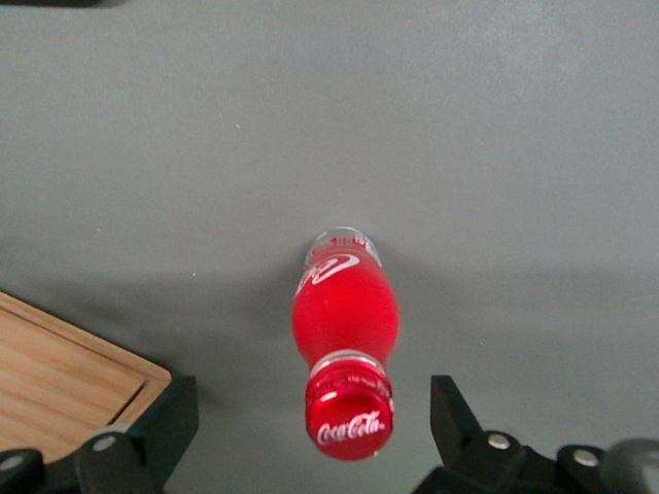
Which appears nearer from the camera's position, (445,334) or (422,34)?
(422,34)

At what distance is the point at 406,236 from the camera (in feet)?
0.958

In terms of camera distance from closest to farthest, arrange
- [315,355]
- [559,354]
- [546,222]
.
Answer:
[315,355], [546,222], [559,354]

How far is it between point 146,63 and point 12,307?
19.6cm

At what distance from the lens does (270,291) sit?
299mm

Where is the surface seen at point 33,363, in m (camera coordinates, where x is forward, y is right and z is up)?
(0.245, -0.188, -0.073)

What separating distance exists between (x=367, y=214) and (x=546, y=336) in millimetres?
176

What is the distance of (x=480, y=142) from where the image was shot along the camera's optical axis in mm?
278

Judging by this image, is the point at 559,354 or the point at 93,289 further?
the point at 559,354

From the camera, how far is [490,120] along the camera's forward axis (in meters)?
0.275

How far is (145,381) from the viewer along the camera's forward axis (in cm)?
28.2

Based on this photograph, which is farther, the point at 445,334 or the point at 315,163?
the point at 445,334

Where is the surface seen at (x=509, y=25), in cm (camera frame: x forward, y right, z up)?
(26.1, 11.6, 14.8)

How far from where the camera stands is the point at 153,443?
109mm

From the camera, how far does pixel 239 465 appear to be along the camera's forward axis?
33.4cm

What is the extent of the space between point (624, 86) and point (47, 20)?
0.387 metres

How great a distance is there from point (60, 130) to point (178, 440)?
0.803 ft

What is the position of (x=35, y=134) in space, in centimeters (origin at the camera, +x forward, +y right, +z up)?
(26.8, -20.4, 7.7)

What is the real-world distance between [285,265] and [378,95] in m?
0.136

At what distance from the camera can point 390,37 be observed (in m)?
0.261

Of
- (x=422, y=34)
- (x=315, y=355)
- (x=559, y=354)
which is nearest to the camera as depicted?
(x=315, y=355)

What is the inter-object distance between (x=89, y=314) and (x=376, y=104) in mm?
263

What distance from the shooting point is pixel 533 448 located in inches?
13.33
